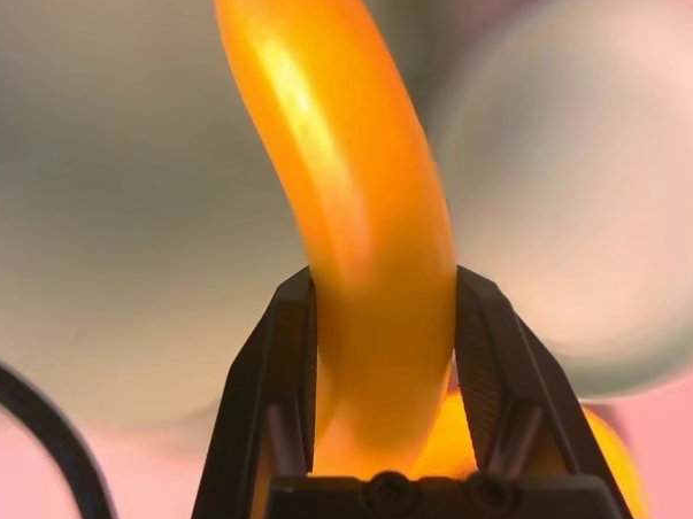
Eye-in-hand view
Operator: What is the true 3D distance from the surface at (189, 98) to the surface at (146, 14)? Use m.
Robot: 0.038 meters
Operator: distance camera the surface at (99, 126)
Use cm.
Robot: 19.6 centimeters
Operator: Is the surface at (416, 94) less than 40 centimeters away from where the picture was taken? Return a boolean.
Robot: true
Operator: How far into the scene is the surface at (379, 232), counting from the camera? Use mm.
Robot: 101 millimeters
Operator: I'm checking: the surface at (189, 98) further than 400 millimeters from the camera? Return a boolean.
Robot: false
